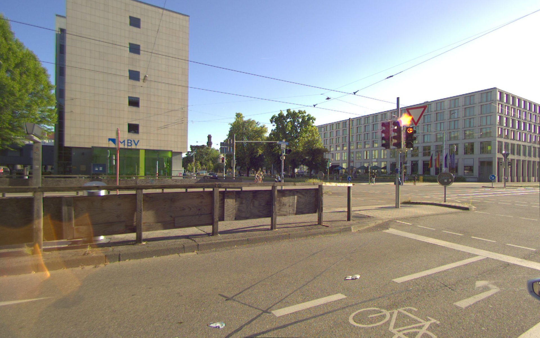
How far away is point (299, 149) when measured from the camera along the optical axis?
63.0 meters

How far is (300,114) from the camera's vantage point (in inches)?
2626

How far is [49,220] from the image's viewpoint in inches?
174

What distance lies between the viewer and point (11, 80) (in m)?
22.1

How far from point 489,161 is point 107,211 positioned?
3440 inches

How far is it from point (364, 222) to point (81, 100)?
1453 inches

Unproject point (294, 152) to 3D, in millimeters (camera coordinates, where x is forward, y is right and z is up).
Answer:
(61712, 5034, 3982)

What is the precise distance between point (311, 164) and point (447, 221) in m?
52.7

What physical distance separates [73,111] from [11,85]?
10550 millimetres

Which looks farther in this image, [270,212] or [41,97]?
[41,97]

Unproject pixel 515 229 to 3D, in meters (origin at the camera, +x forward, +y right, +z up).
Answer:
(7.42, 6.54, -1.51)

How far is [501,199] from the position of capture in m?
15.1

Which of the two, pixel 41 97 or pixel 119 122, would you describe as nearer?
pixel 41 97

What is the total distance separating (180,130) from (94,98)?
10.6 meters

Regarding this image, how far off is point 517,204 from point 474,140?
7392cm

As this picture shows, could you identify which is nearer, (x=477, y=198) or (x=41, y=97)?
(x=477, y=198)

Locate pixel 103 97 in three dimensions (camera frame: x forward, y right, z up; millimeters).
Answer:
(34081, -20731, 8749)

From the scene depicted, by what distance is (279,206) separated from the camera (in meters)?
6.64

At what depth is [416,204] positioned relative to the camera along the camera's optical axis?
464 inches

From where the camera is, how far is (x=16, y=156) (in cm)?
5483

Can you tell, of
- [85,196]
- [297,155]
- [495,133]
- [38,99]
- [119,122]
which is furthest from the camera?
[495,133]

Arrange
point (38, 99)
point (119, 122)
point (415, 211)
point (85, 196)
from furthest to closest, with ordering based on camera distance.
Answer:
point (119, 122), point (38, 99), point (415, 211), point (85, 196)

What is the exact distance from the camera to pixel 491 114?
6997 centimetres
